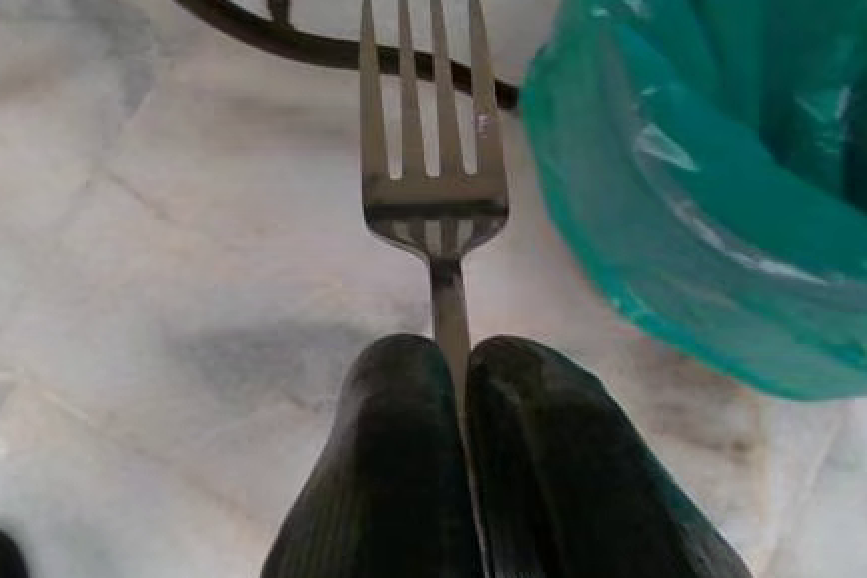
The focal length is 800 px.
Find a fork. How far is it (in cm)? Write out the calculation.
Pixel: (437, 217)
Edge pixels: (365, 208), (505, 195)
Span in pixels = √((505 - 365)² + (208 - 195)²) = 141 px
True span ≈ 2.3 cm
Depth = focal length · true span / span in pixels = 800 · 2.3 / 141 = 13.0 cm
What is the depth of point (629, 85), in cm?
40.4
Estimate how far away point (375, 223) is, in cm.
13.5
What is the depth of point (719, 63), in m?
0.456
